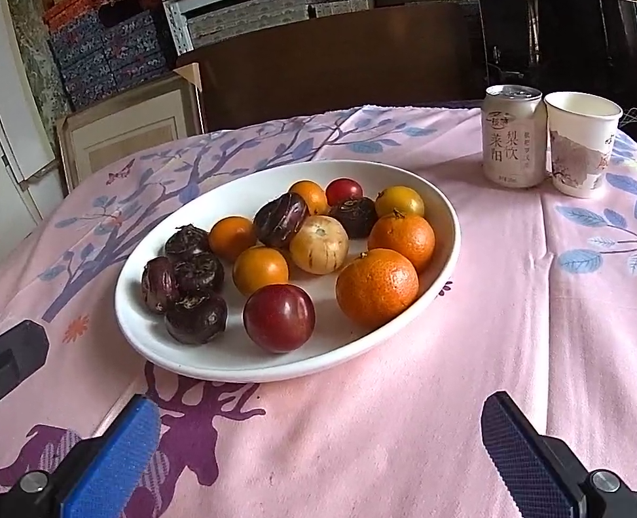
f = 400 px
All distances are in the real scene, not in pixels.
Input: Could you work out the distance between the spot at pixel column 485, row 222 and the spot at pixel column 77, row 509?
Output: 0.325 m.
Input: Given 0.099 m, is the spot at pixel column 77, row 509 nearer the camera than that? Reply YES or NO.
Output: YES.
Input: What distance is there between the spot at pixel column 106, row 211 and the spot at pixel column 276, row 440?
Output: 0.450 m.
